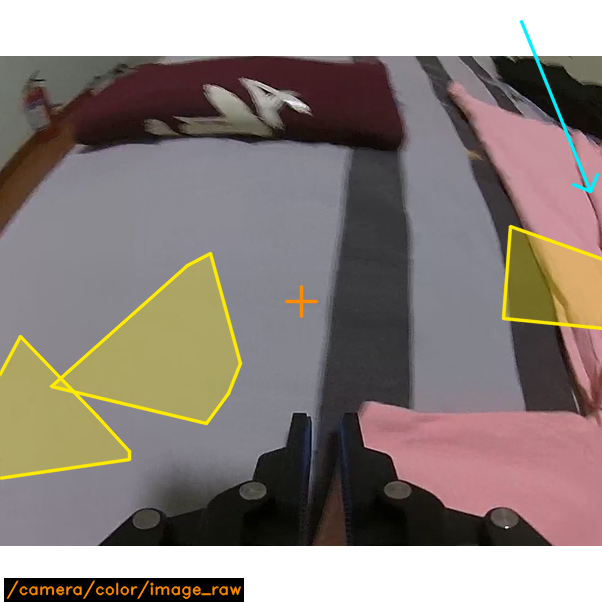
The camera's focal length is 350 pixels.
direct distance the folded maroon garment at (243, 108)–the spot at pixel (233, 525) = 301 millimeters.
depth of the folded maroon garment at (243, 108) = 269 millimeters.
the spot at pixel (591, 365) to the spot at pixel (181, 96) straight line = 397 millimeters.
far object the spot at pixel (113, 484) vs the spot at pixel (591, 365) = The spot at pixel (591, 365).
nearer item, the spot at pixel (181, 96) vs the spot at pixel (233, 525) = The spot at pixel (233, 525).
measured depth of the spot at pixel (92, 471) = 139 millimeters.
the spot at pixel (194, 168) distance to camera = 269 millimeters.
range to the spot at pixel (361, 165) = 270 millimeters.
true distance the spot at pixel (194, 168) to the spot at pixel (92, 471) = 235 millimeters.
